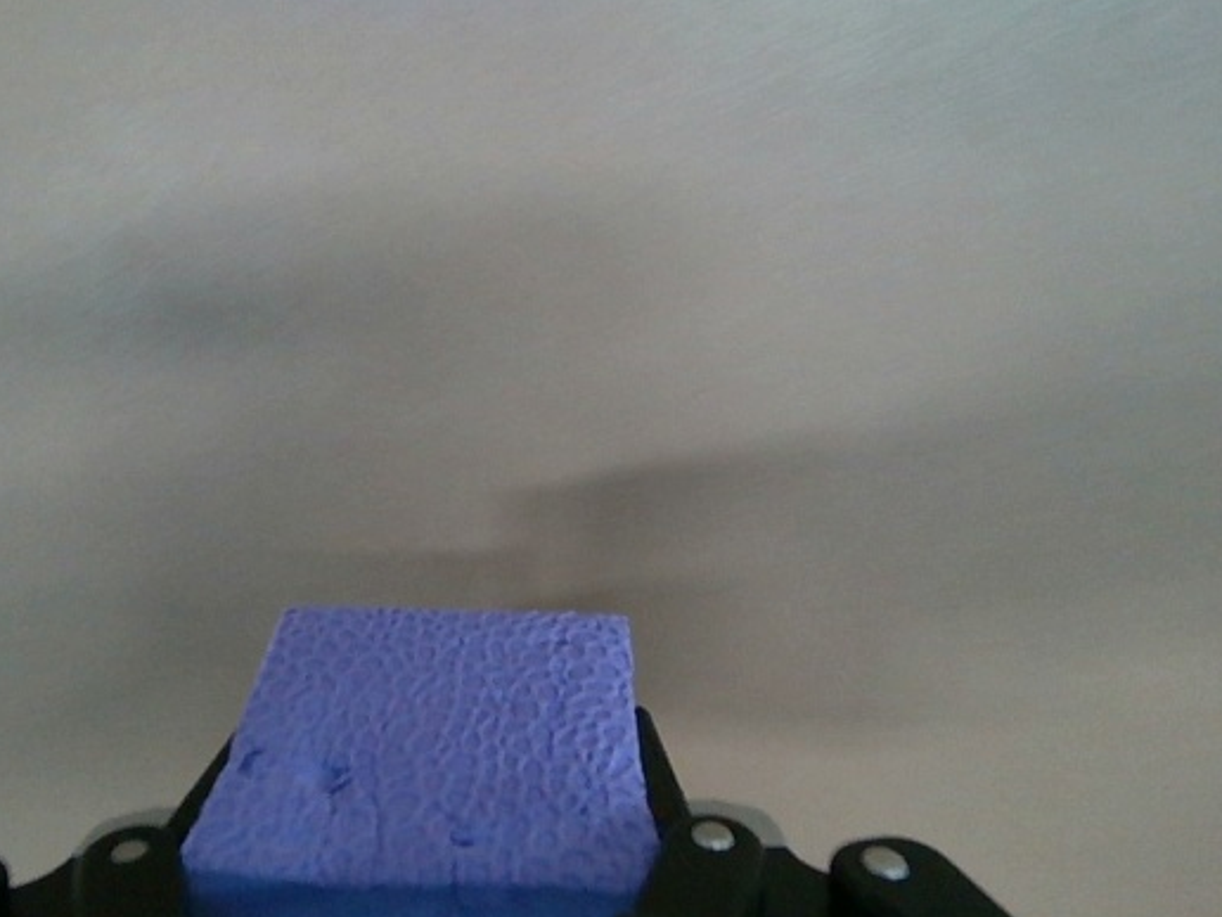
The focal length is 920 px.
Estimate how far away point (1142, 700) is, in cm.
20.9
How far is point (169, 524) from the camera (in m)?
0.23
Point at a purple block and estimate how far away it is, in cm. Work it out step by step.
Location: (415, 747)
Edge pixels: (233, 744), (638, 754)
Size in pixels = √((638 − 233)² + (754 − 744)²) = 405 px
Physical size ≈ 5.6 cm
Depth = focal length × physical size / size in pixels = 920 × 5.6 / 405 = 12.7 cm
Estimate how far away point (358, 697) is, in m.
0.13
